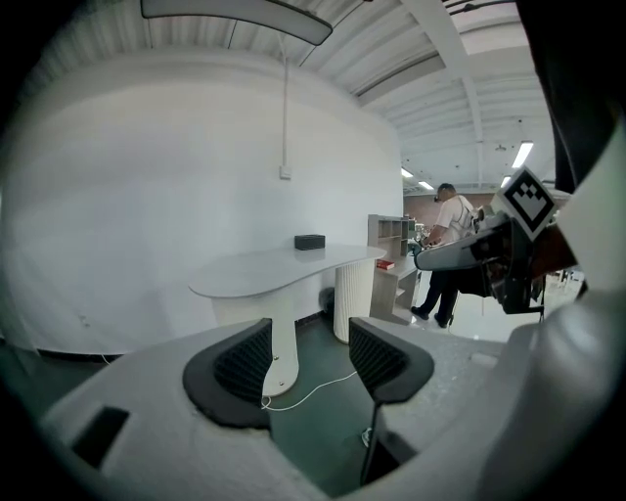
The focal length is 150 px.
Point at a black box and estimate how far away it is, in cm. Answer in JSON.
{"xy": [305, 243], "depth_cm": 108.5}
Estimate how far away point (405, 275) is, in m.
1.50
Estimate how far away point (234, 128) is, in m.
0.80
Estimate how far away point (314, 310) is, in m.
1.39
